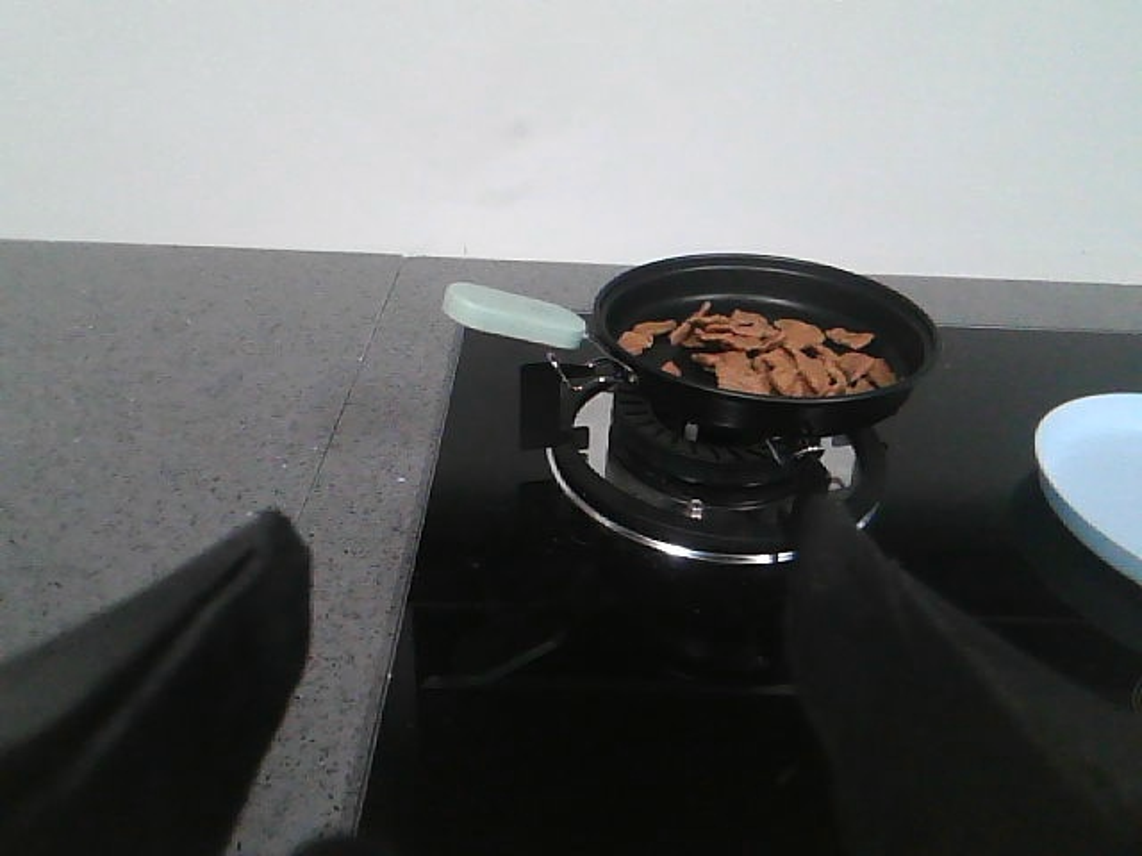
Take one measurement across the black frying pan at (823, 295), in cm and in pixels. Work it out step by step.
Actual span ≈ 21.6 cm
Opposite edges: (461, 322), (934, 359)
Apparent span = sqrt((934 - 461)^2 + (359 - 322)^2) = 474 px
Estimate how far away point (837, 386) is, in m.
0.41
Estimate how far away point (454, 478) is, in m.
0.45
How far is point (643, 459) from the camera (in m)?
0.43
